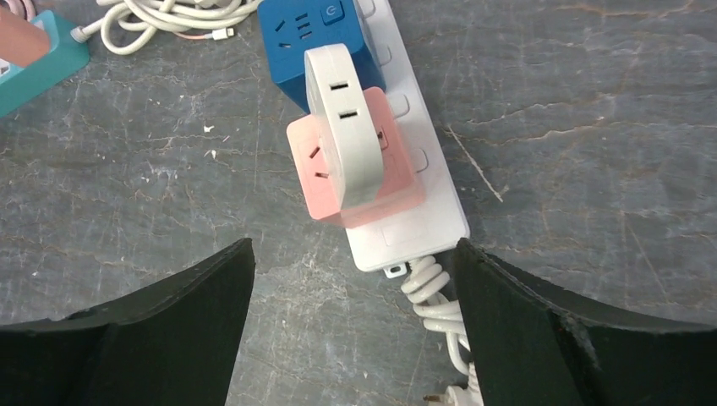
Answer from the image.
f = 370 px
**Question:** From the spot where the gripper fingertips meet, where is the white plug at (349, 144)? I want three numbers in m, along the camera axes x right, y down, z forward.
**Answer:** [-0.001, -0.039, -0.012]

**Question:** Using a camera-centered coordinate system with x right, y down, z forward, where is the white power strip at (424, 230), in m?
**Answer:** [0.044, 0.017, 0.237]

